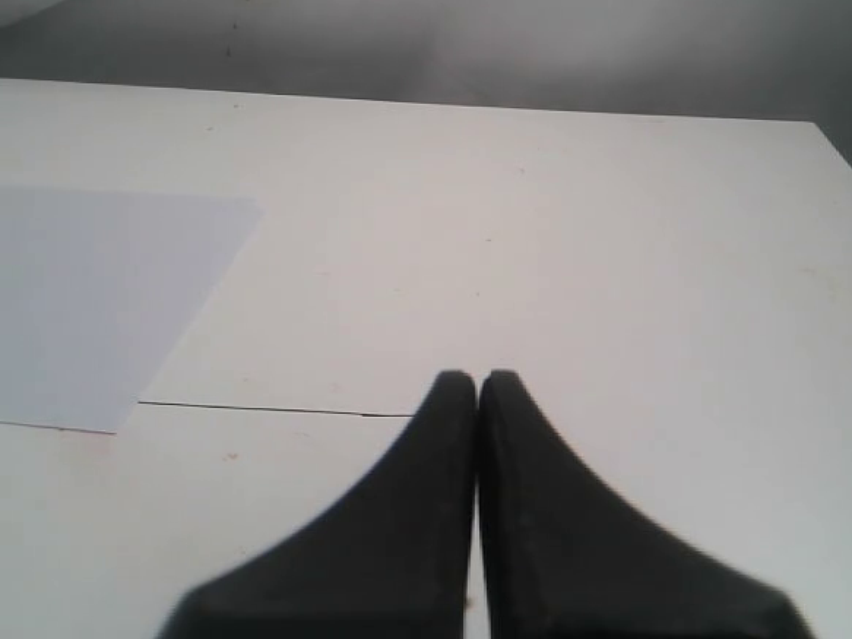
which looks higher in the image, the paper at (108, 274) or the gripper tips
The paper at (108, 274).
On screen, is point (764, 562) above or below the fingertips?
Below.
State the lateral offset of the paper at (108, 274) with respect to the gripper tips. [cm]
Left by 21.2 cm.
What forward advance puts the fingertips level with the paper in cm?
30.6 cm.
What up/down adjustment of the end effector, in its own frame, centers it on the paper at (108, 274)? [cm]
Down by 8.7 cm.
